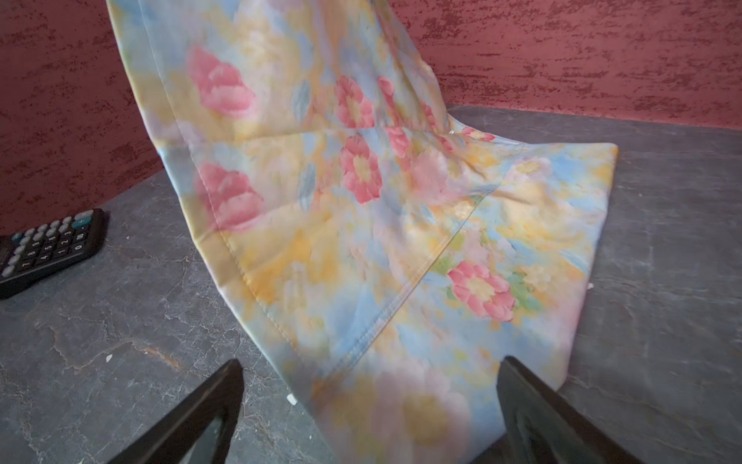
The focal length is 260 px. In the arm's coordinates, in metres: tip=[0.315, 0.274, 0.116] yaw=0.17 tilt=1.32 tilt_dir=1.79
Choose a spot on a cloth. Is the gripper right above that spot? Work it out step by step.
Cloth: at (395, 237)
Going straight down, the gripper lands at: (399, 446)
Error right in the picture ≈ 0.014 m
Error up in the picture ≈ 0.127 m
Picture right, in the arm's axes = (cos(yaw), sin(yaw)) = (cos(0.17), sin(0.17)) = (0.986, 0.169)
Picture up, in the arm's axes = (-sin(yaw), cos(yaw)) = (-0.169, 0.986)
Move = error right × picture right + error up × picture up = 0.014 × (0.986, 0.169) + 0.127 × (-0.169, 0.986) = (-0.008, 0.128) m
Goal = tip + move = (0.315, 0.274) + (-0.008, 0.128) = (0.307, 0.402) m
Distance to move = √((-0.008)² + 0.128²) = 0.128 m
Lined up (within 0.02 m)? 0.128 ≥ 0.02, so no
